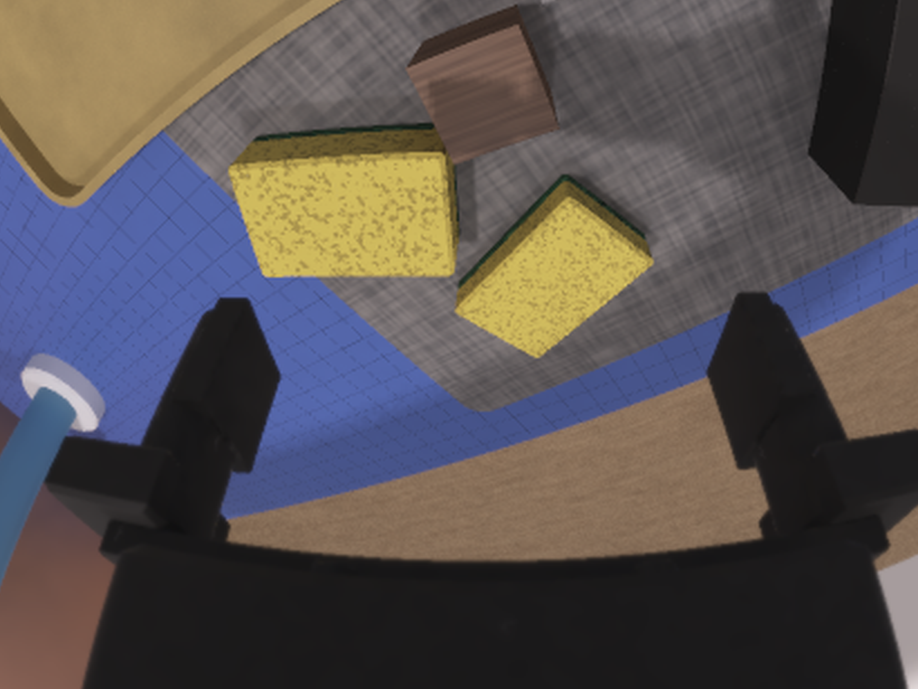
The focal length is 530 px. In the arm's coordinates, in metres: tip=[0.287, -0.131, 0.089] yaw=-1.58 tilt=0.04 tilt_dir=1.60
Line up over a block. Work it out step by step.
Block: at (484, 86)
Spot straight below the gripper: (502, 113)
Error right in the image ~ -0.006 m
Error up in the image ~ 0.010 m
Image right, in the arm's axes = (cos(yaw), sin(yaw)) = (cos(-1.58), sin(-1.58)) = (-0.009, -1.000)
Image up, in the arm's axes = (-sin(yaw), cos(yaw)) = (1.000, -0.009)
Move = error right * image right + error up * image up = -0.006 * (-0.009, -1.000) + 0.010 * (1.000, -0.009) = (0.010, 0.006) m
Goal = tip + move = (0.287, -0.131) + (0.010, 0.006) = (0.297, -0.125) m
Length of the move = sqrt(0.010**2 + 0.006**2) = 0.012 m
Lined up already (within 0.02 m)? 0.012 < 0.02, so yes
